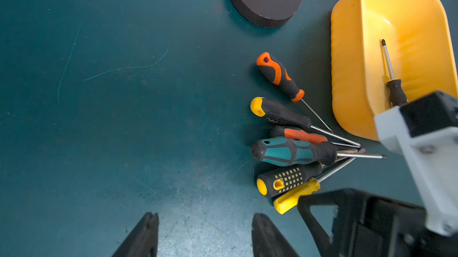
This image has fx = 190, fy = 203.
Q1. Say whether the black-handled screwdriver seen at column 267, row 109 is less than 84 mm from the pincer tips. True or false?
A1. false

